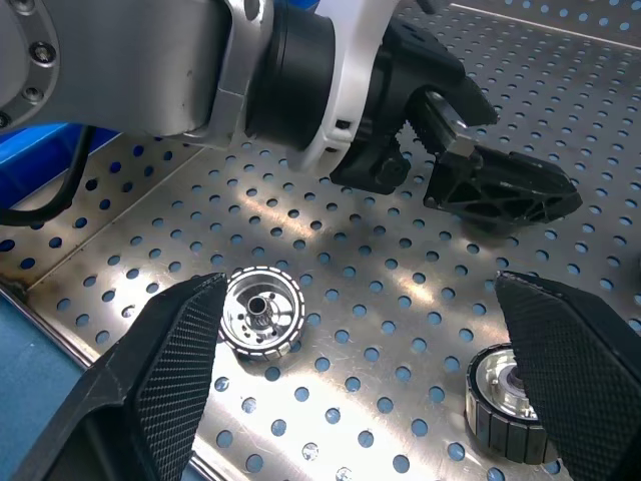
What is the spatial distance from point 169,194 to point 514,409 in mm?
205

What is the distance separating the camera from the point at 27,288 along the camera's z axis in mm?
198

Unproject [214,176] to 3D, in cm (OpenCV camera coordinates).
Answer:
(-6.2, -3.8, 24.7)

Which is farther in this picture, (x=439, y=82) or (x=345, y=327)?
(x=345, y=327)

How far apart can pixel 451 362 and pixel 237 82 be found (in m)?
0.14

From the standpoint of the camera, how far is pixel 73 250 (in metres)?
0.21

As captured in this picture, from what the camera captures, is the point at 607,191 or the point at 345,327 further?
the point at 607,191

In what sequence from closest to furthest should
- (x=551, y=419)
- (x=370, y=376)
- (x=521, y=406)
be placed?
(x=551, y=419)
(x=521, y=406)
(x=370, y=376)

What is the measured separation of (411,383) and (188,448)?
117mm

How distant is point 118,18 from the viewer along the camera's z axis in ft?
0.31

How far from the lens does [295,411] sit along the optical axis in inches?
6.42

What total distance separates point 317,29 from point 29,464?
0.13 m

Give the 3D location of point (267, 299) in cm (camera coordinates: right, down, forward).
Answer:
(-2.0, 2.6, 17.2)

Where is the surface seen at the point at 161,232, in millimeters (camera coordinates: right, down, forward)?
(-85, -3, 220)

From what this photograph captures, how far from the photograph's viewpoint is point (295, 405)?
16.5 centimetres

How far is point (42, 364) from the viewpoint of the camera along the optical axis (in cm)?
17.6

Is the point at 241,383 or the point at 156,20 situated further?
the point at 241,383

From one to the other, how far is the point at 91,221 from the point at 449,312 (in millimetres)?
192

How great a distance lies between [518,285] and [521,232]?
13.9 centimetres

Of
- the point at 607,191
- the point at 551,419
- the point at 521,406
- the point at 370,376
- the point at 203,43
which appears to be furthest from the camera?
the point at 607,191

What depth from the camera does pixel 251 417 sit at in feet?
0.53

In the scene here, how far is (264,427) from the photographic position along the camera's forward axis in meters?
0.16

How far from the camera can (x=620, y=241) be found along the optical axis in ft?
0.70
